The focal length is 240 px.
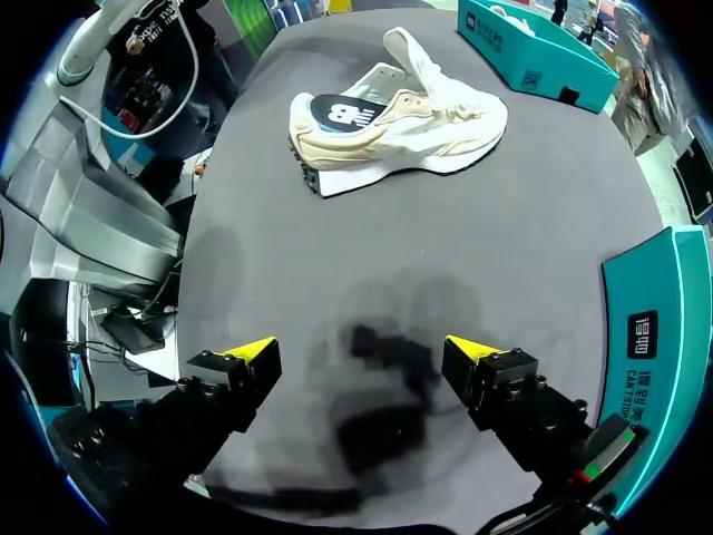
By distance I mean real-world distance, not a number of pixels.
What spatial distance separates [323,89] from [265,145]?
161mm

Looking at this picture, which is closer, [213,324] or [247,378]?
[247,378]

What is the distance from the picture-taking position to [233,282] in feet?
0.898

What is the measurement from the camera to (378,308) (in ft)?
0.781

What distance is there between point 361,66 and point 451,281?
0.459 m

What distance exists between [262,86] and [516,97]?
0.552 meters

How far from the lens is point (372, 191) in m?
0.279

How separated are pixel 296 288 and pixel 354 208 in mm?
114

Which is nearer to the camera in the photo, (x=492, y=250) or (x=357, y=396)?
(x=357, y=396)

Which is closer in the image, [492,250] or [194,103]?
[492,250]

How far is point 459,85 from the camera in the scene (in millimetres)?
215

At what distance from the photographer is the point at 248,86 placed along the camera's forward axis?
1.419 ft

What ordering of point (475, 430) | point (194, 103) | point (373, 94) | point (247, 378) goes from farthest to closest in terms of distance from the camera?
point (194, 103) > point (373, 94) > point (475, 430) > point (247, 378)

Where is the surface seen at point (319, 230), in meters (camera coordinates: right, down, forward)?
(-0.050, -0.031, 0.275)

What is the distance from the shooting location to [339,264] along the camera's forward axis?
10.17 inches

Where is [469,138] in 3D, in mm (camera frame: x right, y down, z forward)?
(125, -135, 228)

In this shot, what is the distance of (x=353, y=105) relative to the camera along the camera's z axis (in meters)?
0.224

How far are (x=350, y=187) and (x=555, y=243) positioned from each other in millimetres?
271

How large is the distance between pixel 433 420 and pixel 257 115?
560mm

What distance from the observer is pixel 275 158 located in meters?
0.324

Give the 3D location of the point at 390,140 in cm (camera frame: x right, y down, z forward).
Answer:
(2.9, -11.4, 21.4)

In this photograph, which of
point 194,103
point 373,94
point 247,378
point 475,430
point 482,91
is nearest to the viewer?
point 247,378

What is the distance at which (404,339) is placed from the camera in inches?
8.83
